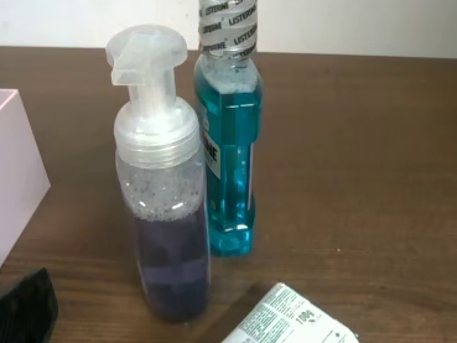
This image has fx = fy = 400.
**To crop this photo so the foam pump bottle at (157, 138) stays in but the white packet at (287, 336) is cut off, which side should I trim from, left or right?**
right

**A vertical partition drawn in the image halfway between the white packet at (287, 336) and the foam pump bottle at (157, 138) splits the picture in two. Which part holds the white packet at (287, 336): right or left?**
right

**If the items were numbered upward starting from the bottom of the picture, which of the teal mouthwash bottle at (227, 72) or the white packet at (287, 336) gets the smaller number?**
the white packet

